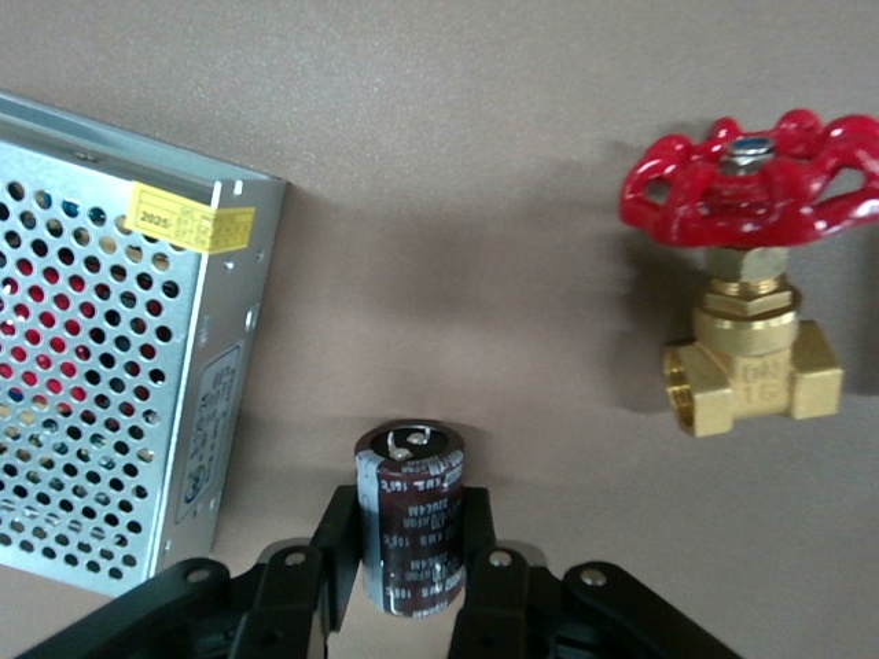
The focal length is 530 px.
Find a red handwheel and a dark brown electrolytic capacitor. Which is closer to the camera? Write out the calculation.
Red handwheel: at (753, 209), depth ~ 9.7 cm
Dark brown electrolytic capacitor: at (409, 548), depth ~ 13.8 cm
Comparison: 9.7 < 13.8
Closer to the camera: red handwheel
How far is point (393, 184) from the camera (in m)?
0.144
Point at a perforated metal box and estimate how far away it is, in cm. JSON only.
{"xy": [110, 371], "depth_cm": 12.3}
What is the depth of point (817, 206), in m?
0.094
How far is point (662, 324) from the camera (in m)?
0.148
